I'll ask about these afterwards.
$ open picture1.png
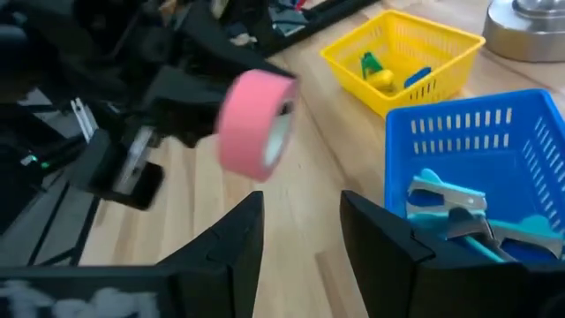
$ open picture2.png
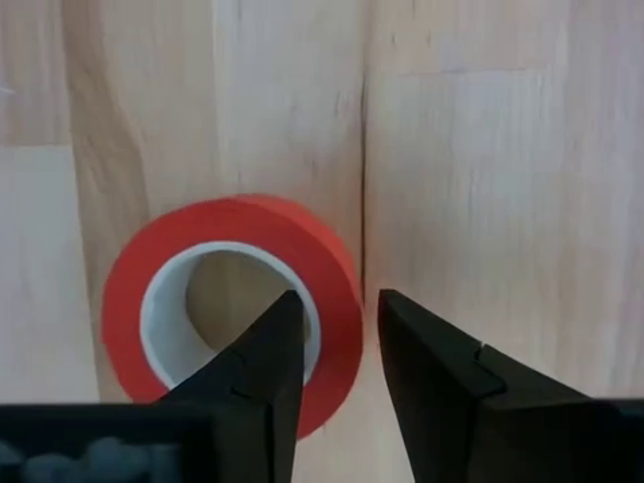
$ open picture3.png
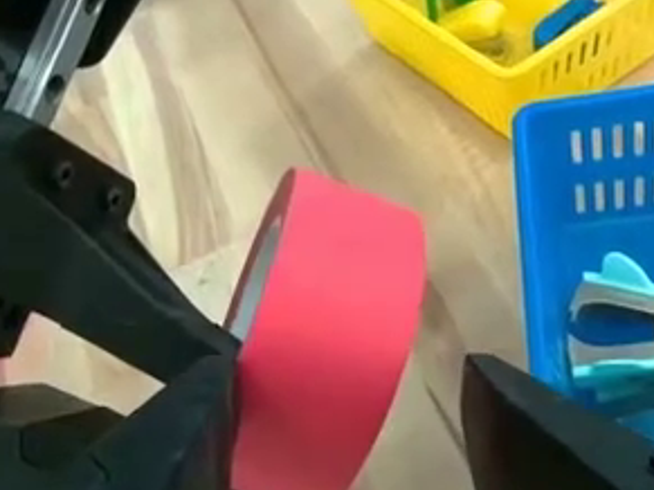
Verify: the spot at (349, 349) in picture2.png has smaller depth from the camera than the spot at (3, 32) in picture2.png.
yes
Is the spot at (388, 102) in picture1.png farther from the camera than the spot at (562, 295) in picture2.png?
yes
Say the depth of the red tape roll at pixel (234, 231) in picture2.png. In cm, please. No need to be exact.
10cm
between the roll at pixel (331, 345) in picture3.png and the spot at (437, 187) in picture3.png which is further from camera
the spot at (437, 187) in picture3.png
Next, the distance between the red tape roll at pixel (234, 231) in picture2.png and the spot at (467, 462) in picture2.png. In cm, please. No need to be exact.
6cm
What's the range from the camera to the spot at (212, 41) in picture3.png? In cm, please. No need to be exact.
46cm
